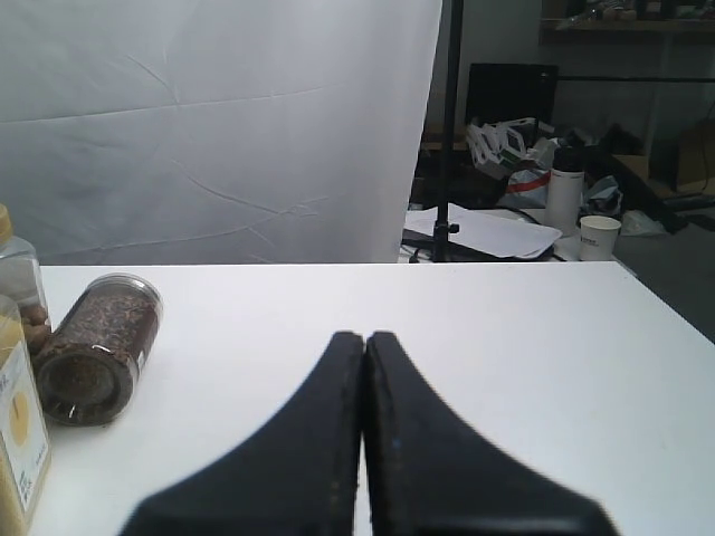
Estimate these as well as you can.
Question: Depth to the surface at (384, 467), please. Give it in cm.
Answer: 6.8 cm.

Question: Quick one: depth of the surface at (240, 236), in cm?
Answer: 107.1 cm.

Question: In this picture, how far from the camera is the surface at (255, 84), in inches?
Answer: 38.2 in.

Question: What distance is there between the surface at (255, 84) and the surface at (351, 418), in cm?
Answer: 95.8 cm.

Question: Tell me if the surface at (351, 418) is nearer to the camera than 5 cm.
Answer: Nope.

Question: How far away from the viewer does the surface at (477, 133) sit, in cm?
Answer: 362.0 cm.

